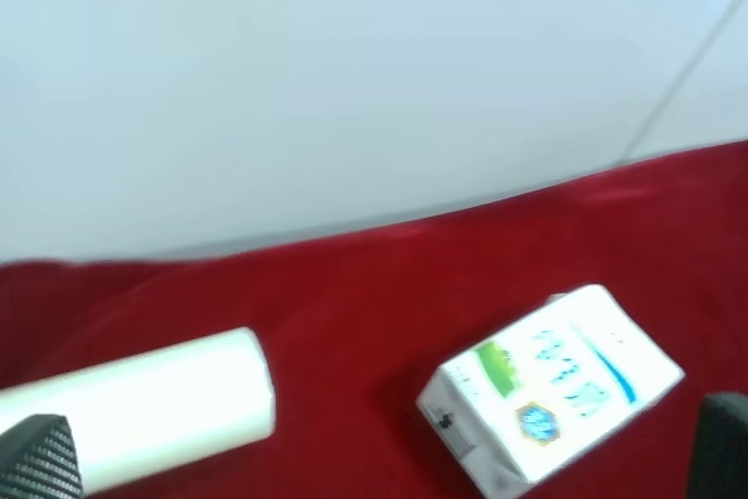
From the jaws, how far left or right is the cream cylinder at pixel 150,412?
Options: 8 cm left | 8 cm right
8 cm left
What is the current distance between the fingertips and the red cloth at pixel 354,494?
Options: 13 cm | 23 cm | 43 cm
23 cm
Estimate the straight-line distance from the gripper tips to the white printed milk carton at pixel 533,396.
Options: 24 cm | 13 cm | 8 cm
24 cm
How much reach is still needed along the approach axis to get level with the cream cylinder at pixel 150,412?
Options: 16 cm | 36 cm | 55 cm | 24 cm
16 cm
